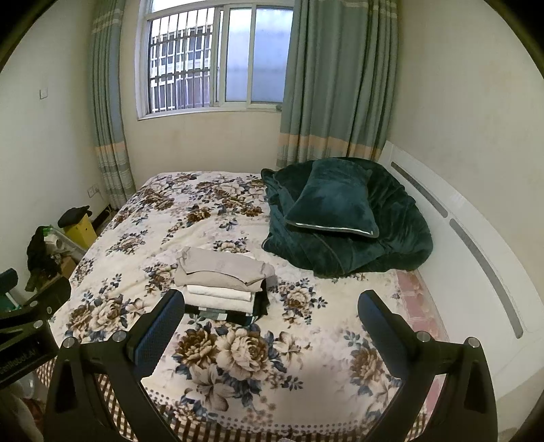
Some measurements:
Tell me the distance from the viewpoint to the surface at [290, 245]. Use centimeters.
92.9 centimetres

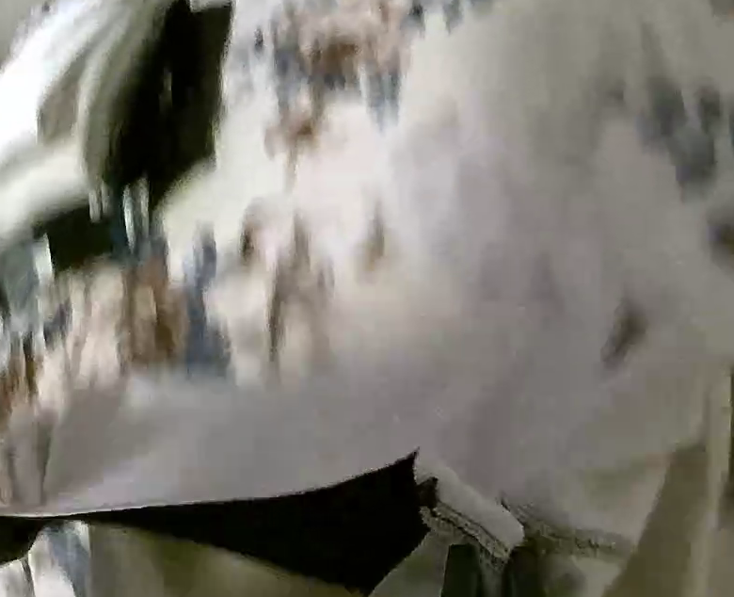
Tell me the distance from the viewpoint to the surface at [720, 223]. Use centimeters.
22.3 centimetres

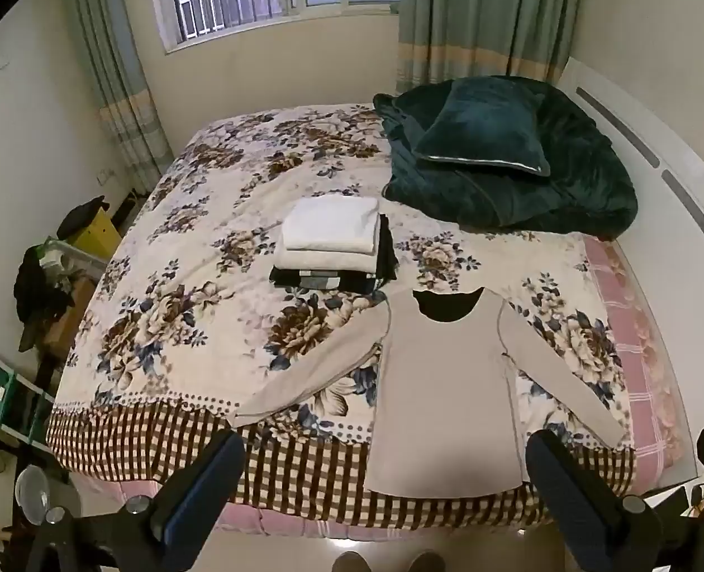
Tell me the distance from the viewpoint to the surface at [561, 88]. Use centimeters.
131.3 centimetres

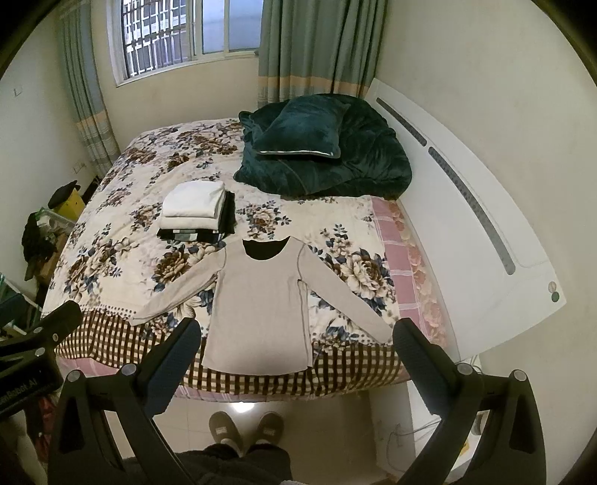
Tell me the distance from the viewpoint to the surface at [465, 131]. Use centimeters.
65.3 centimetres

